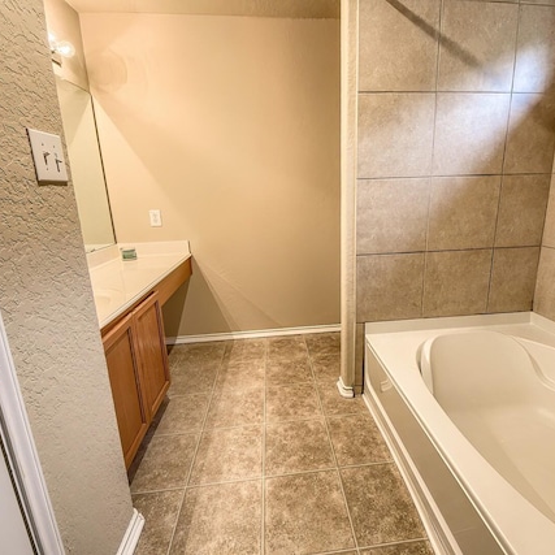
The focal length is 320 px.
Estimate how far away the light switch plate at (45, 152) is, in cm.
78.3
